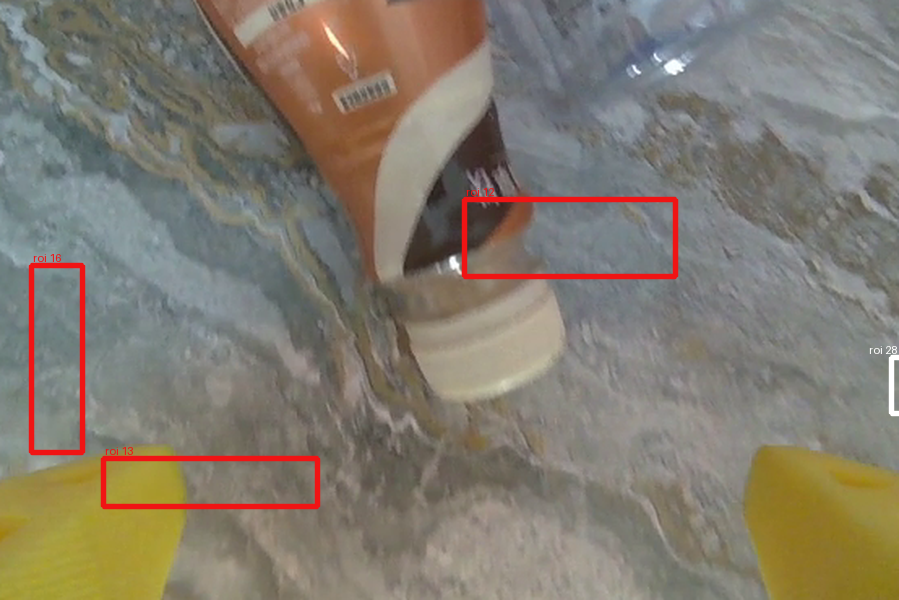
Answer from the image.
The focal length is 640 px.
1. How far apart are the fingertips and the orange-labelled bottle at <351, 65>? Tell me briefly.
About 70mm straight-line.
